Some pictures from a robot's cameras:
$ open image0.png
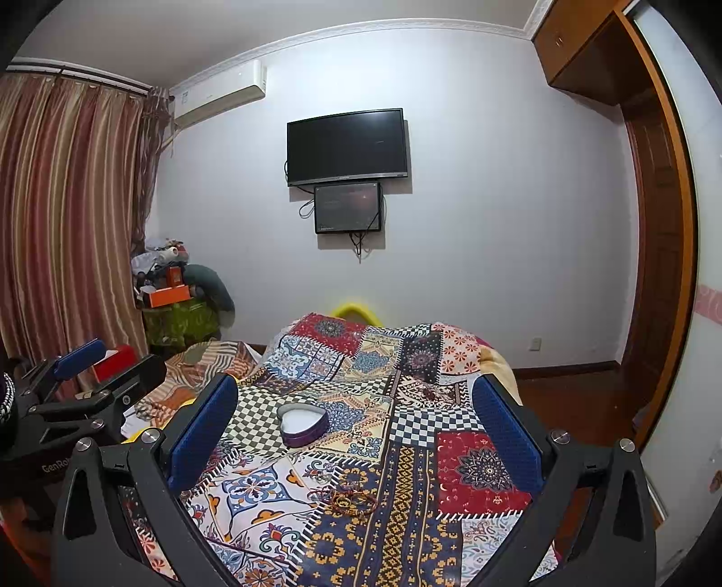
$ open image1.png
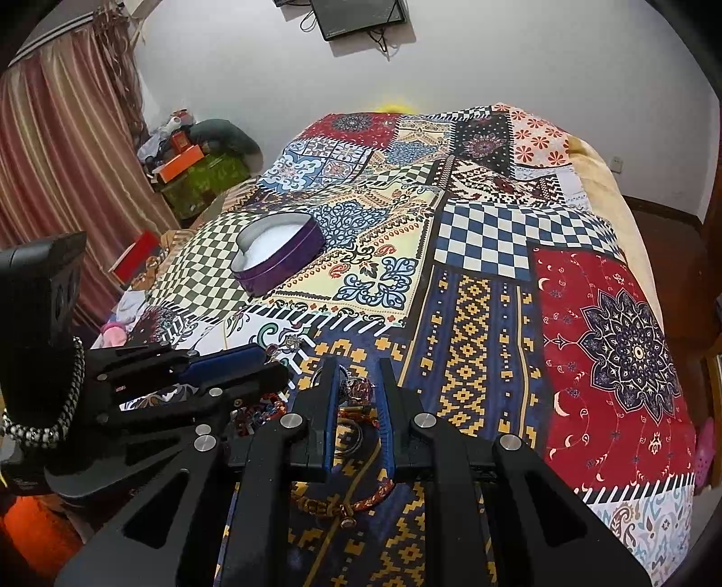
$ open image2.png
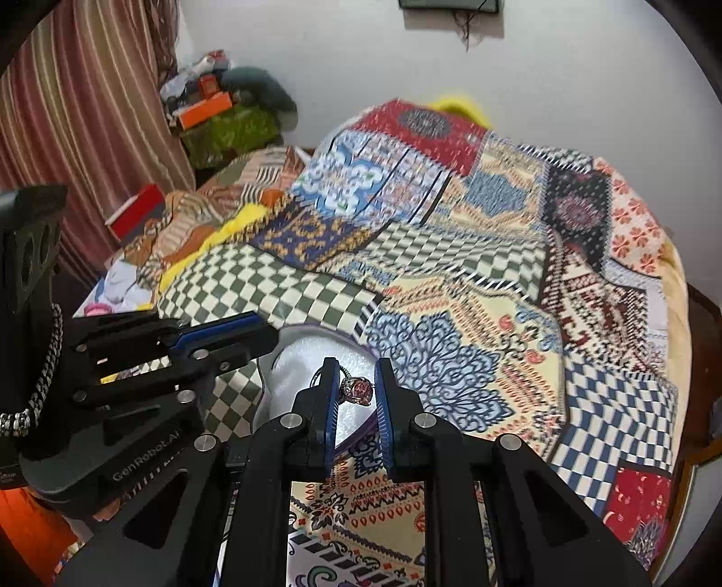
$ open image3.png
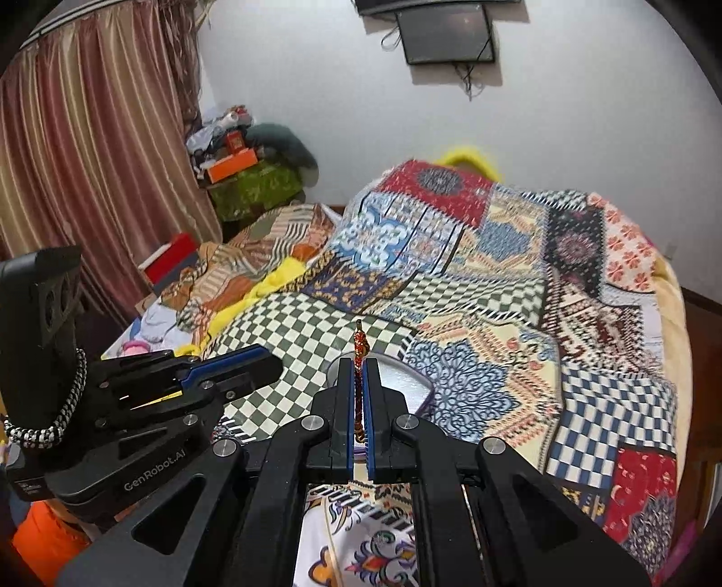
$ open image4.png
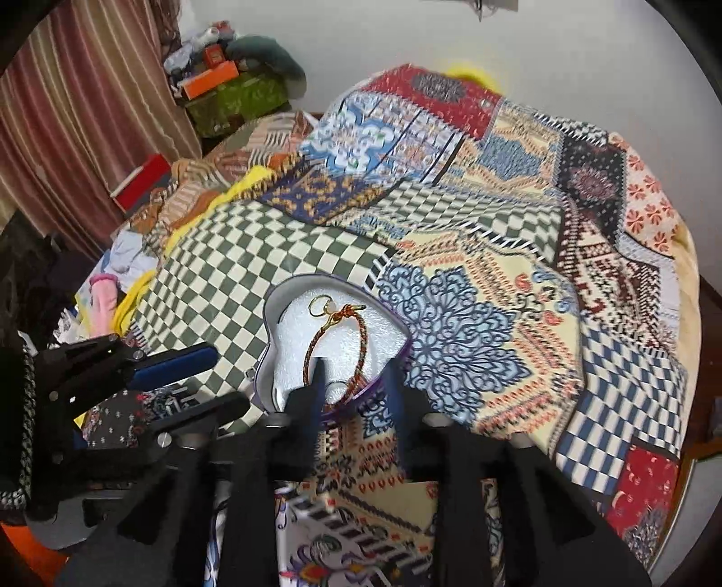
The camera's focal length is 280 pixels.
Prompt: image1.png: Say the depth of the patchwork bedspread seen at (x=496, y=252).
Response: 0.22 meters

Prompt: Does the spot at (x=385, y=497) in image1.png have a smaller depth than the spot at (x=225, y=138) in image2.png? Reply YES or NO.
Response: YES

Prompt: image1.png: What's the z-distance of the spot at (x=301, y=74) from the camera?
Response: 1.11 meters

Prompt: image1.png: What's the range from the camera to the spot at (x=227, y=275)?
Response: 0.32 meters

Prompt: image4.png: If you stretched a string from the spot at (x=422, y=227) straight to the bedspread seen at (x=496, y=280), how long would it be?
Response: 0.09 meters

